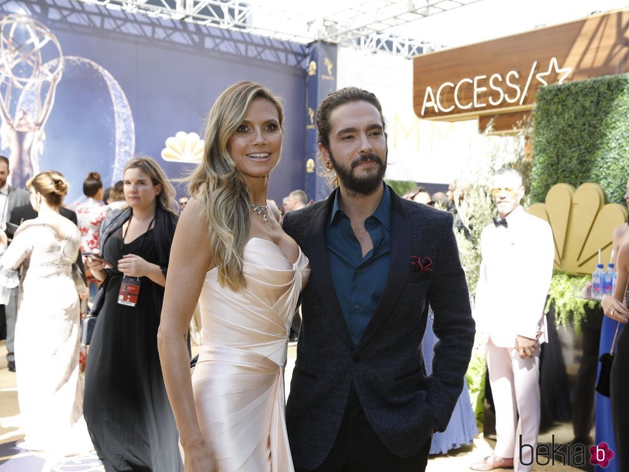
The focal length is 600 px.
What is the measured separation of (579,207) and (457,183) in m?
1.73

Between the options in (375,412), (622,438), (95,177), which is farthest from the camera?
(95,177)

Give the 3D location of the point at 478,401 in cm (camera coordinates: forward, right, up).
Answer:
(535, 147, -148)

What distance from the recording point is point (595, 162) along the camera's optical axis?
460cm

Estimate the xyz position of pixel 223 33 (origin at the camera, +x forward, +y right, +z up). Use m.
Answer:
(13.17, -2.00, 4.44)

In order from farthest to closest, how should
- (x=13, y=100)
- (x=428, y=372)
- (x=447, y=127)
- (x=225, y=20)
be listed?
(x=447, y=127)
(x=225, y=20)
(x=13, y=100)
(x=428, y=372)

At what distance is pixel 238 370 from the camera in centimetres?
191

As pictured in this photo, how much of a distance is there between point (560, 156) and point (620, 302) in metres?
1.90

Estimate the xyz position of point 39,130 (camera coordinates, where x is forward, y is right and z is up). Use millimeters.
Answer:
(10807, -4955, 1906)

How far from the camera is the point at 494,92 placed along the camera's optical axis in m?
9.05

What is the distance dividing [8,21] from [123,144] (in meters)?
2.84

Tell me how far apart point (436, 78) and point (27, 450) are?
8173mm

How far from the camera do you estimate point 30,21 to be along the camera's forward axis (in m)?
10.7

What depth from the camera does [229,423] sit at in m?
1.87

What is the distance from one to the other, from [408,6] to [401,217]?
1156 cm

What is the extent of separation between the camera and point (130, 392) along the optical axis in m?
3.63

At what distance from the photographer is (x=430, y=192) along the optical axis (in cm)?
1673

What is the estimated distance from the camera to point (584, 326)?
166 inches

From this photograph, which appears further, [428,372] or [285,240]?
[428,372]

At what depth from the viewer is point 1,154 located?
409 inches

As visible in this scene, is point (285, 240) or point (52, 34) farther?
point (52, 34)

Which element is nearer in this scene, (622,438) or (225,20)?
(622,438)

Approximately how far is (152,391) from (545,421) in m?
2.84
